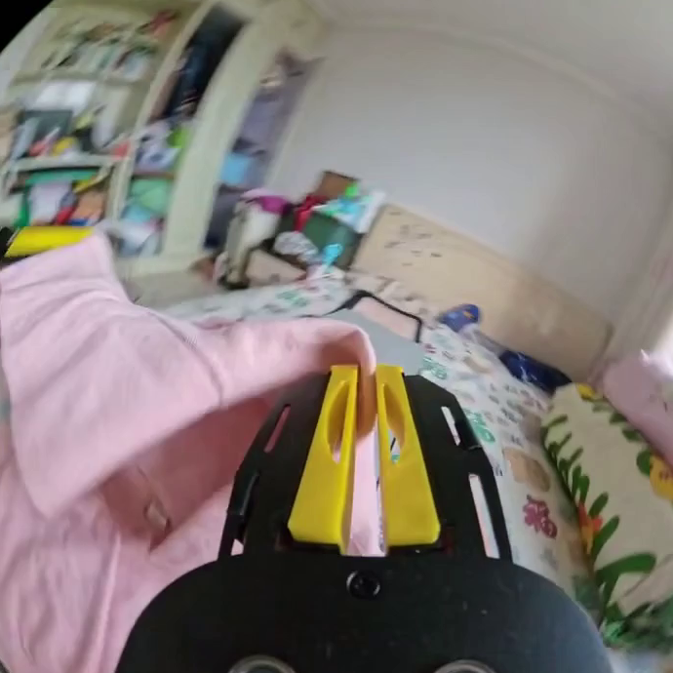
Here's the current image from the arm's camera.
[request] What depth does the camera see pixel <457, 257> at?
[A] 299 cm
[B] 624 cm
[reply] A
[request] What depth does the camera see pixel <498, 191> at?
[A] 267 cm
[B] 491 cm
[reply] A
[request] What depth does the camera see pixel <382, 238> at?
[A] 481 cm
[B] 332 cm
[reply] B
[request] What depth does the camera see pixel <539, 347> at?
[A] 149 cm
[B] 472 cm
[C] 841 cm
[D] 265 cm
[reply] D
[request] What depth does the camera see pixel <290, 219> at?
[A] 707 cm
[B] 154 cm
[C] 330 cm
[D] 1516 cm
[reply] C
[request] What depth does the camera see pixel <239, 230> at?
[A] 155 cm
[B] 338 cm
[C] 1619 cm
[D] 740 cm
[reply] B
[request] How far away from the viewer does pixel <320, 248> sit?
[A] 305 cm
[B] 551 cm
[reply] A
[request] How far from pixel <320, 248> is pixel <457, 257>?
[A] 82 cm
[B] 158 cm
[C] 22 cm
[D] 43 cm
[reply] B
